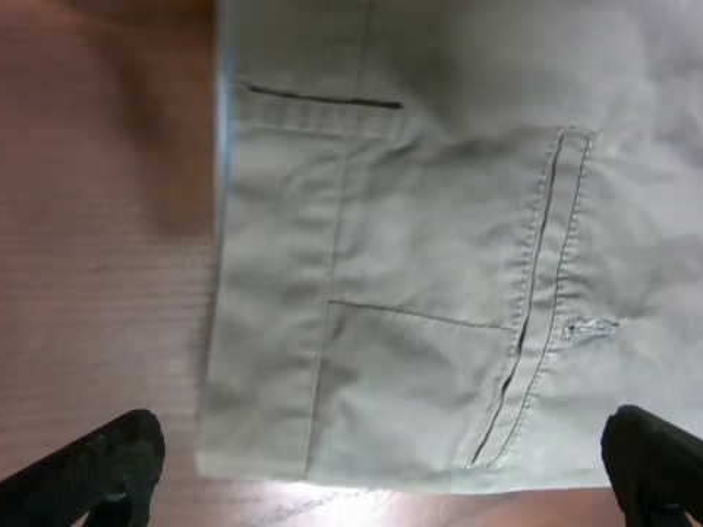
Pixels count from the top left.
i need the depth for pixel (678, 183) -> 17.3 centimeters.
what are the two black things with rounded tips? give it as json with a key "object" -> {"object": "gripper fingers"}
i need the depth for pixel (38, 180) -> 15.4 centimeters.
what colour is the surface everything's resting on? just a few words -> reddish brown
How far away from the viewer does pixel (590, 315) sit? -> 17.9 centimeters.
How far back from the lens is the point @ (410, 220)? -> 16.4 centimeters.
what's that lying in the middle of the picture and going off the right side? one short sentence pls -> it's a folded piece of clothing with stitched seams and pockets.
